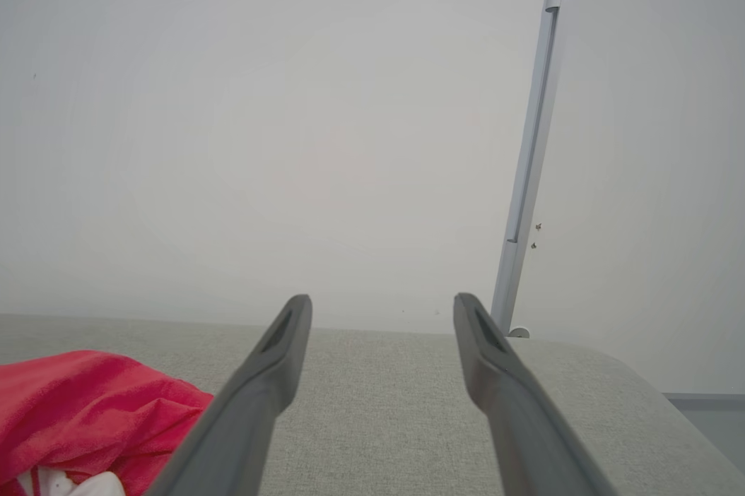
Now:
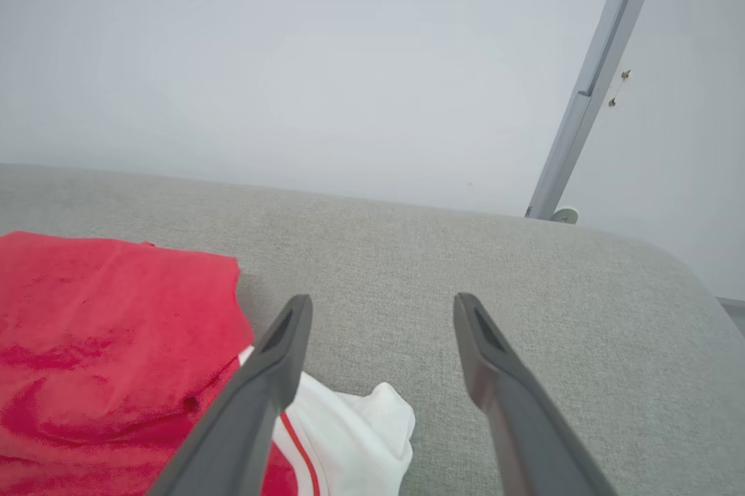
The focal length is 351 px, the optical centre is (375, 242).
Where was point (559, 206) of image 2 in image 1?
[512, 326]
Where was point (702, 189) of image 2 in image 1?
[622, 303]
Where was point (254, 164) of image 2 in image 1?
[249, 309]
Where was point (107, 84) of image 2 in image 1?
[126, 245]
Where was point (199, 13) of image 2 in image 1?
[220, 193]
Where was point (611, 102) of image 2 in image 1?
[533, 245]
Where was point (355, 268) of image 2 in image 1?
[363, 385]
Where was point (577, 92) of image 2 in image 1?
[507, 240]
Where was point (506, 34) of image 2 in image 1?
[450, 203]
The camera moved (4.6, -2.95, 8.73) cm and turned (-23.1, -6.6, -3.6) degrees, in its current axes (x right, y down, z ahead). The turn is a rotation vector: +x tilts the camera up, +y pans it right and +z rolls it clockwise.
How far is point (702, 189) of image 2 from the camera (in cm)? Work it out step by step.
Same point in image 1: (622, 303)
Lens distortion: too large to triangulate
Estimated depth ≈ 56.2 cm
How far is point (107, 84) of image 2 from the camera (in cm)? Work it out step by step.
Same point in image 1: (126, 245)
Lens distortion: too large to triangulate
Estimated depth ≈ 51.8 cm
